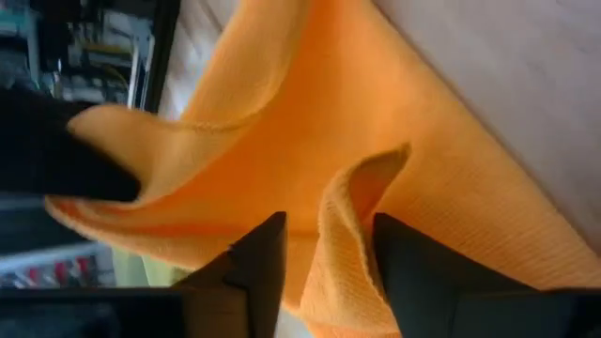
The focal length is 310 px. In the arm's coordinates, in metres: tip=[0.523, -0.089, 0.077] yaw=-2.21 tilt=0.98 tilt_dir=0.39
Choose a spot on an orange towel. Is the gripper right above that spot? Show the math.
Orange towel: pixel (349, 234)
Going straight down, the gripper lands at: (331, 225)
Gap right in the image ≈ 0.007 m
Gap up in the image ≈ -0.002 m
Image right, in the arm's axes = (cos(yaw), sin(yaw)) = (cos(-2.21), sin(-2.21)) = (-0.597, -0.803)
Image up, in the arm's axes = (-sin(yaw), cos(yaw)) = (0.803, -0.597)
Move = gap right × image right + gap up × image up = 0.007 × (-0.597, -0.803) + (-0.002) × (0.803, -0.597) = (-0.006, -0.004) m
Goal = tip + move = (0.523, -0.089) + (-0.006, -0.004) = (0.517, -0.093) m
Length of the move = √((-0.006)² + (-0.004)²) = 0.007 m
Lined up (within 0.02 m)? 0.007 < 0.02, so yes
